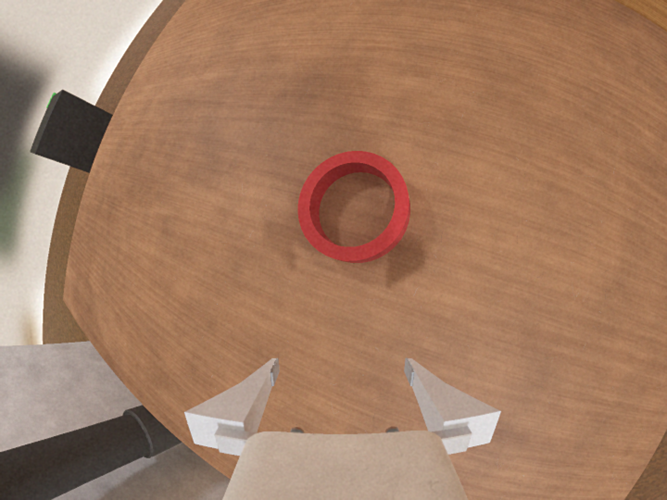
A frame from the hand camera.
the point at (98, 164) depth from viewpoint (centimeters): 46.2
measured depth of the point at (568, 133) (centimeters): 20.1
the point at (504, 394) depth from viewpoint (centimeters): 19.8
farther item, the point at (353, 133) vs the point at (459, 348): point at (353, 133)
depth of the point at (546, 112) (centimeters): 21.0
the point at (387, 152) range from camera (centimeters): 25.9
